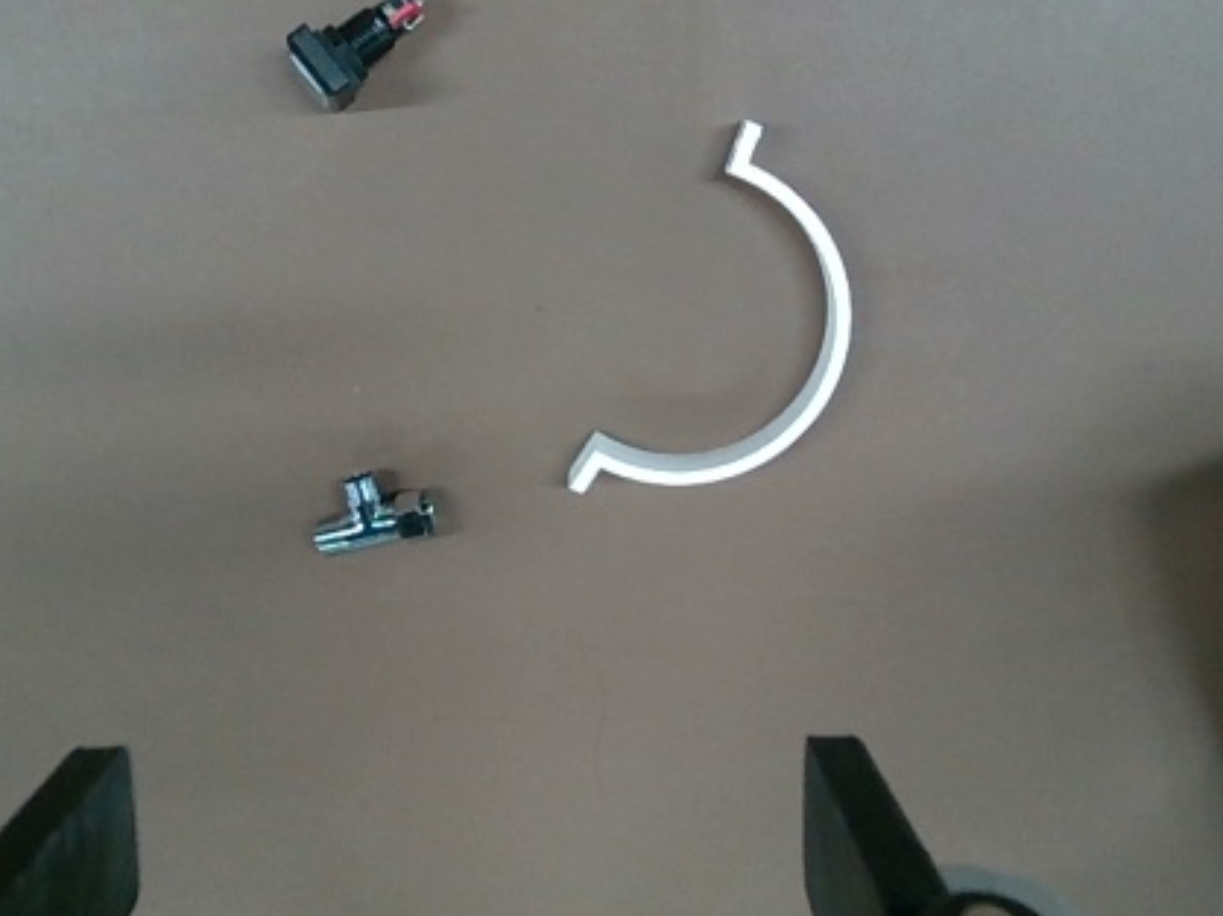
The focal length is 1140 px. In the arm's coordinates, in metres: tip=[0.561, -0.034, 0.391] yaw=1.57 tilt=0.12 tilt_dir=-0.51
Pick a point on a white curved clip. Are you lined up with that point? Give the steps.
White curved clip: pixel (659, 469)
Going straight down, the gripper lands at: (576, 305)
Offset right in the image ≈ 0.040 m
Offset up in the image ≈ -0.079 m
Image right, in the arm's axes = (cos(yaw), sin(yaw)) = (cos(1.57), sin(1.57)) = (0.001, 1.000)
Image up, in the arm's axes = (-sin(yaw), cos(yaw)) = (-1.000, 0.001)
Move = offset right × image right + offset up × image up = 0.040 × (0.001, 1.000) + (-0.079) × (-1.000, 0.001) = (0.079, 0.040) m
Goal = tip + move = (0.561, -0.034) + (0.079, 0.040) = (0.640, 0.006) m
Length of the move = √(0.079² + 0.040²) = 0.089 m
Lined up (within 0.02 m)? 0.089 ≥ 0.02, so no
